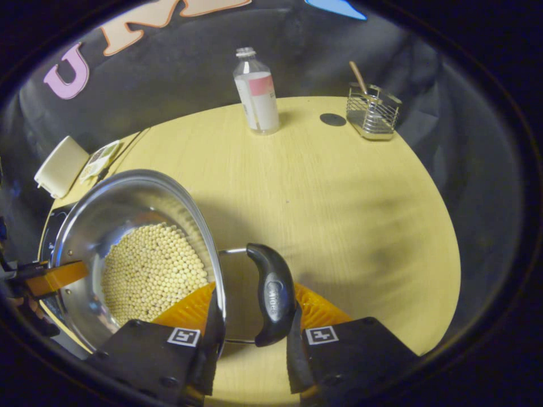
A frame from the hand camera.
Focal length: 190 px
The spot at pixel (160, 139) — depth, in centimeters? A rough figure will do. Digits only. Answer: 38
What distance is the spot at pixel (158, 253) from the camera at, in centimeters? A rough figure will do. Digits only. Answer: 18
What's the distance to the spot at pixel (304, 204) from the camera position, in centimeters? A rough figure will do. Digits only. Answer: 23
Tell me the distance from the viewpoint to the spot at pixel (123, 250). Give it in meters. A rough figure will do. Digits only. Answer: 0.19
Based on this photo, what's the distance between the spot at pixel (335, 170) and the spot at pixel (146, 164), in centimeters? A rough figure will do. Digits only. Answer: 39
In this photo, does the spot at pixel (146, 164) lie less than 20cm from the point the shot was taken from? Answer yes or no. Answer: No
